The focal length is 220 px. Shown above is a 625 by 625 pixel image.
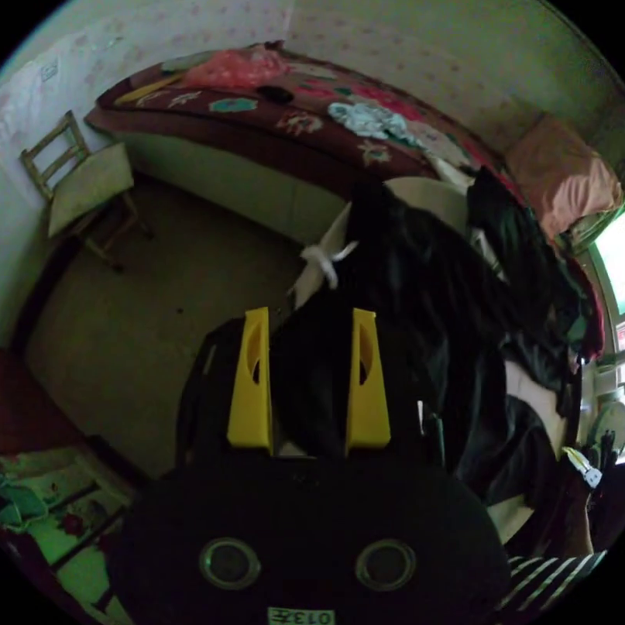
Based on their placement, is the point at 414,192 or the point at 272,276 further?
the point at 272,276

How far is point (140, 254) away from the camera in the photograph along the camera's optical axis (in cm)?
139.2

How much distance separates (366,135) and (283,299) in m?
1.104

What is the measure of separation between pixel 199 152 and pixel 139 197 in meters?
1.166

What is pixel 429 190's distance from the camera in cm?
66.4

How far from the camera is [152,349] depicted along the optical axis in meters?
1.220

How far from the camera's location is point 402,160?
826mm

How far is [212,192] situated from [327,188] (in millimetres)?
884

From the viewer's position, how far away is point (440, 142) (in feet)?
3.835

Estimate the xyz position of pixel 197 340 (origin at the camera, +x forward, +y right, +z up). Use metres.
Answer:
(1.294, -0.745, -0.180)

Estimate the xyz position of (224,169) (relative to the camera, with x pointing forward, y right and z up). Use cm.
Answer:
(105.1, -50.8, 83.0)

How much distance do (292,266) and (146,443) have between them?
161.5 centimetres

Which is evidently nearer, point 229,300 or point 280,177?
point 280,177

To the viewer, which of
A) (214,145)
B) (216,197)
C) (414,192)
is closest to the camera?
(414,192)

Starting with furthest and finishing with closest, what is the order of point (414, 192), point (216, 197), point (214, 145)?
1. point (216, 197)
2. point (214, 145)
3. point (414, 192)

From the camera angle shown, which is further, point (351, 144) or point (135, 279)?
point (135, 279)

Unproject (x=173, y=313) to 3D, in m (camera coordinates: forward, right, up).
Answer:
(1.321, -0.947, -0.005)

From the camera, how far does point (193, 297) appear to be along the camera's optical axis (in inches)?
54.27

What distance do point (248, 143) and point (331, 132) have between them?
395 millimetres

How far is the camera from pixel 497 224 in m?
0.479

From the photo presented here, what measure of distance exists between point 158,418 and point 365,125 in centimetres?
209.0

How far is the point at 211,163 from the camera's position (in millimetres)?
1043

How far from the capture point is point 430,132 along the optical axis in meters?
1.227
